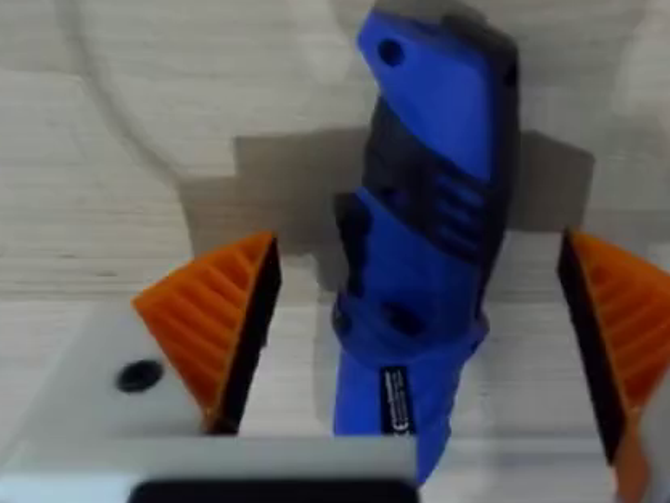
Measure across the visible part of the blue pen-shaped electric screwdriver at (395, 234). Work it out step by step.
Actual span ≈ 5.0 cm
Opposite edges: (338, 227), (498, 248)
Apparent span = √((498 - 338)² + (248 - 227)²) = 161 px
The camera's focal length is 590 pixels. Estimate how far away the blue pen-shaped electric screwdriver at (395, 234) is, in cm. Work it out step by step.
Distance = focal length × actual span / apparent span = 590 × 5.0 / 161 = 18.3 cm
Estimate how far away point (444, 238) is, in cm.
17.4
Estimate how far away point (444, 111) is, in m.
0.154
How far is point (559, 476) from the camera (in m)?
0.310
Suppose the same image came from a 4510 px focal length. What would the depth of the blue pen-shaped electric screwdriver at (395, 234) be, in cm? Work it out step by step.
Distance = focal length × actual span / apparent span = 4510 × 5.0 / 161 = 140.1 cm
